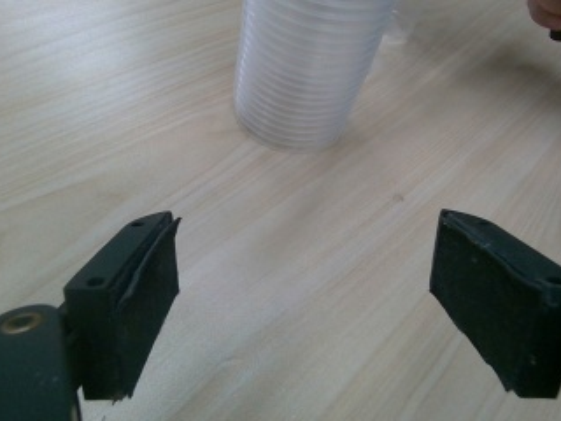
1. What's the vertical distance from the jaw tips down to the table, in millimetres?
The drop is 66 millimetres.
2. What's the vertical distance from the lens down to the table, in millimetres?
The camera is at 163 millimetres.
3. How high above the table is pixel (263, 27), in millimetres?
Its height is 66 millimetres.
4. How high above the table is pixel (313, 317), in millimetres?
It's 0 millimetres up.
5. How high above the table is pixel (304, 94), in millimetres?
Its height is 40 millimetres.
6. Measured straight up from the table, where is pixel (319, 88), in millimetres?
It's 44 millimetres up.
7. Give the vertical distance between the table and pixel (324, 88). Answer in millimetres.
Its height is 44 millimetres.
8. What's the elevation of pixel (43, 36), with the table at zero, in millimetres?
Its height is 0 millimetres.
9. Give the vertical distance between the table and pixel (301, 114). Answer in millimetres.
Its height is 27 millimetres.
